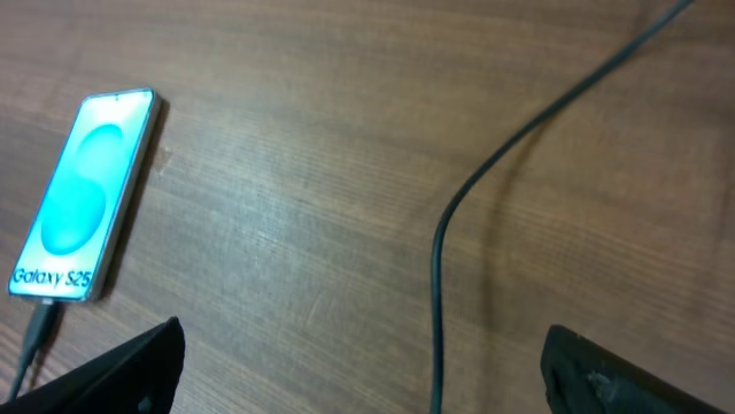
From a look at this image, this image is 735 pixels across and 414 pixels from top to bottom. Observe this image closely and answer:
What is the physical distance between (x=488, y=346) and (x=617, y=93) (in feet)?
0.465

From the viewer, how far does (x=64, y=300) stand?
0.214 m

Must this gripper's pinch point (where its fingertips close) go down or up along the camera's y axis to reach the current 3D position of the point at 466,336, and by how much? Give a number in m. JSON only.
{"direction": "down", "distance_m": 0.023}

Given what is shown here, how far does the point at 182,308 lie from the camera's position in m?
0.202

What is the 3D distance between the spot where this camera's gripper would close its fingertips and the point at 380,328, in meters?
0.083

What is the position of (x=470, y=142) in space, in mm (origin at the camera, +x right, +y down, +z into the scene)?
(56, -34, 197)

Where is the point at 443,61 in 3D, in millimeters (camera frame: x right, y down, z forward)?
(47, -85, 218)

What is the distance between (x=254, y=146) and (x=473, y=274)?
0.484 feet

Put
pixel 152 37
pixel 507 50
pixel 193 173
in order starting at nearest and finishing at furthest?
pixel 507 50 → pixel 193 173 → pixel 152 37

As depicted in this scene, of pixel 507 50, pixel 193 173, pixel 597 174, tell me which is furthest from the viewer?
pixel 193 173

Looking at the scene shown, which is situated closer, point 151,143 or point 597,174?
point 597,174

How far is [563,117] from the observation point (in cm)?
18.9

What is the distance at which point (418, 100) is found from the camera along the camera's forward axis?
0.213 metres

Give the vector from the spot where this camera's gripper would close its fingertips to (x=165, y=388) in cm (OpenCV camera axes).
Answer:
(-4.6, 0.8, -0.8)

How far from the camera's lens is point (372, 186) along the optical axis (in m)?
0.201

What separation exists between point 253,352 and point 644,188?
0.201 meters

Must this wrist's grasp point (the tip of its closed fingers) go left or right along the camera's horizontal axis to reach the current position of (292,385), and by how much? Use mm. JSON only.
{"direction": "left", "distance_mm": 34}

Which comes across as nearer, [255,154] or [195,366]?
[195,366]

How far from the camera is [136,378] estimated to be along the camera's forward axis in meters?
0.076

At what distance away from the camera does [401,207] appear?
193mm

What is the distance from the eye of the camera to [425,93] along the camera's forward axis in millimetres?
213

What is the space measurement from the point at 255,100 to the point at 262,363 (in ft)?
0.522

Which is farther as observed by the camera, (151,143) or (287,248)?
(151,143)

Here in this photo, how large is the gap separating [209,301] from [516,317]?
15.4cm

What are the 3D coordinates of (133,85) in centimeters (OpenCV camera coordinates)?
(-17.2, -9.0, 27.6)

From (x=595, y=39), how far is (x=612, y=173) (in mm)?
80

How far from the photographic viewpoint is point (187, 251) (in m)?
0.214
